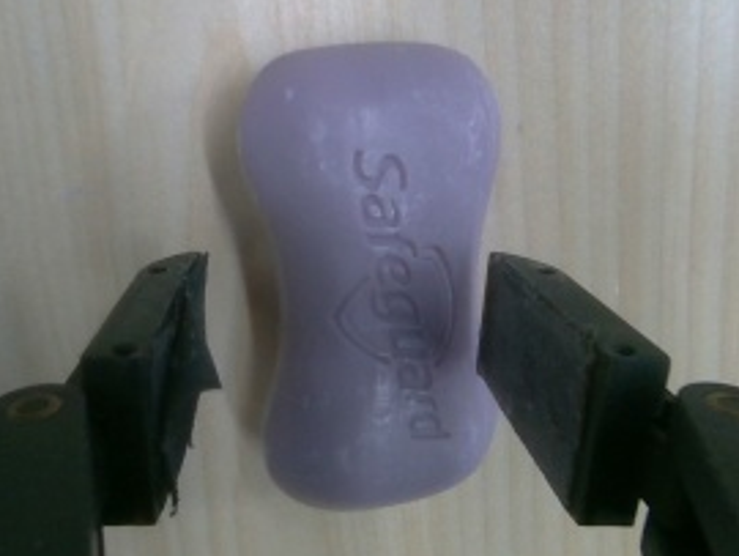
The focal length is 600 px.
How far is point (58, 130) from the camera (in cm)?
11.7
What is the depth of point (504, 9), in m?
0.132
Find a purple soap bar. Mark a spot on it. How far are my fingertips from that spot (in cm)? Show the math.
Where the fingertips would meet: at (336, 292), depth ≈ 11.2 cm
Purple soap bar: at (368, 135), depth ≈ 9.9 cm
Forward = object depth − fingertip depth = 9.9 − 11.2 = -1.3 cm
Right of the fingertips ≈ 0.4 cm
Down from the fingertips ≈ -2.7 cm
Distance = √(forward² + right² + down²) = √((-1.3)² + 0.4² + (-2.7)²) = 3.0 cm
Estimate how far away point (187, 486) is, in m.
0.139
